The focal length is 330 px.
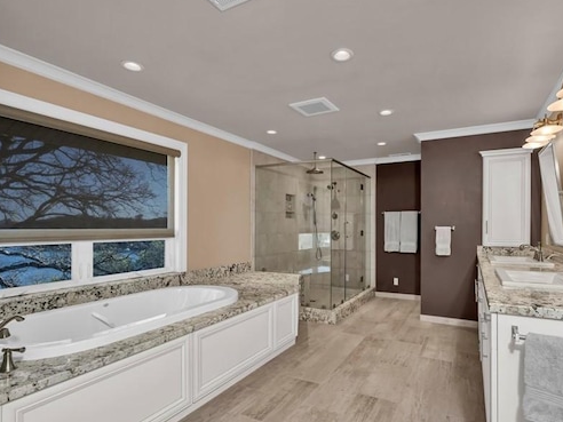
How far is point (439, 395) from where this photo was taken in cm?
238

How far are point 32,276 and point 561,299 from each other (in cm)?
332

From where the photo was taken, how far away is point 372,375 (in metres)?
2.75

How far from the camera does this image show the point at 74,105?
276 cm

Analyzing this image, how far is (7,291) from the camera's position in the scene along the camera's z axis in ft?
7.89

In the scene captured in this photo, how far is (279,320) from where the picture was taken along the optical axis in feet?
10.5

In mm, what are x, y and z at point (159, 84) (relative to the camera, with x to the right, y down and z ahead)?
(-967, -1023, 2810)

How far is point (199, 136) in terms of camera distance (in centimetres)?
386

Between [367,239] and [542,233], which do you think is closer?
[542,233]

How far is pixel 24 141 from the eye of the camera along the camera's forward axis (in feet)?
8.31

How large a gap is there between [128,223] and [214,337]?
1.40 m

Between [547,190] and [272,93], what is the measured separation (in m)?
2.62

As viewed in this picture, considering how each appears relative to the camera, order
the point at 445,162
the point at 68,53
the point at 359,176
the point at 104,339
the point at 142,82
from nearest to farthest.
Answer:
1. the point at 104,339
2. the point at 68,53
3. the point at 142,82
4. the point at 445,162
5. the point at 359,176

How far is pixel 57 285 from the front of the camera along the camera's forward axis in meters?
2.65

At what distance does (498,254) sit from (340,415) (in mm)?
2630

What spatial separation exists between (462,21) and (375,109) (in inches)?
57.0

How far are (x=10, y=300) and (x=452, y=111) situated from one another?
3943 millimetres

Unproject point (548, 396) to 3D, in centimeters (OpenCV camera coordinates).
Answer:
(108, 75, 124)

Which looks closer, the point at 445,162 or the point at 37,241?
the point at 37,241

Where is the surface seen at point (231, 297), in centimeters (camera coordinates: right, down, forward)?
(-40, 72, 280)

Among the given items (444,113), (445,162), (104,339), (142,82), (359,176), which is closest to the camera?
(104,339)

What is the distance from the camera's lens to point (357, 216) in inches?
219

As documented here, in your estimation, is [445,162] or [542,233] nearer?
[542,233]
